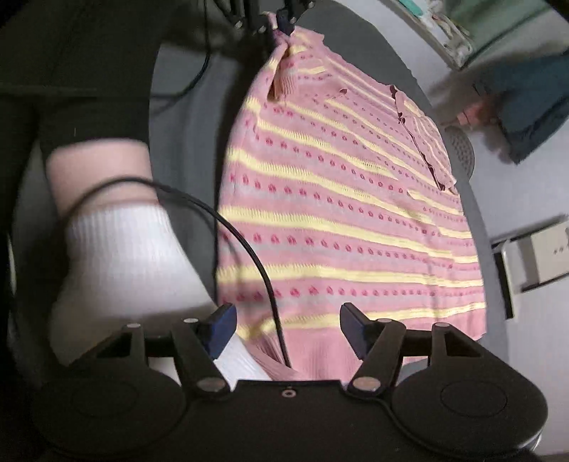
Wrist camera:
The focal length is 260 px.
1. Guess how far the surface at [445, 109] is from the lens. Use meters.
1.386 meters
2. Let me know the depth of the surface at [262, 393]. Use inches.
2.0 inches
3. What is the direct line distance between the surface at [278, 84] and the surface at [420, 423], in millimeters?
258 millimeters
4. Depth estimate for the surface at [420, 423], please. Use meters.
0.036 meters
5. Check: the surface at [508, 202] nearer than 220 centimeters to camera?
yes
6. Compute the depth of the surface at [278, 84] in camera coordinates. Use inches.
8.4 inches
